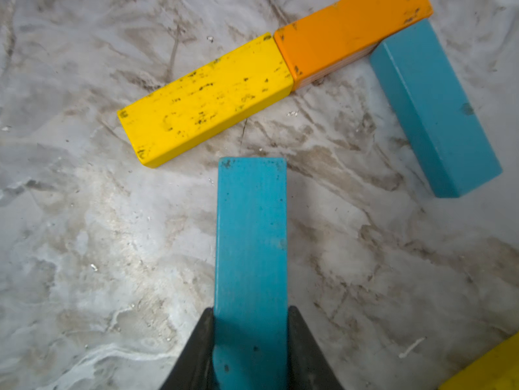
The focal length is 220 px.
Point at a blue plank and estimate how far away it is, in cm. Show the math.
Position in the image: (250, 355)
Edges: (216, 274), (287, 274)
Apparent size = 287 − 216 = 71 px
Physical size ≈ 2.8 cm
Depth = focal length × physical size ÷ apparent size = 220 × 2.8 ÷ 71 = 8.7 cm
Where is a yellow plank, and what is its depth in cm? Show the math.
Position in the image: (245, 80)
Edges: (131, 142), (283, 59)
Apparent size = √((283 − 131)² + (142 − 59)²) = 173 px
Physical size ≈ 8.9 cm
Depth = focal length × physical size ÷ apparent size = 220 × 8.9 ÷ 173 = 11.3 cm
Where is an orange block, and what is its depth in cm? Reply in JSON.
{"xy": [337, 34], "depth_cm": 11.8}
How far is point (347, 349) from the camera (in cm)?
12.5
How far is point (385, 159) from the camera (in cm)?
13.1
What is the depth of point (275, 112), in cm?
12.9
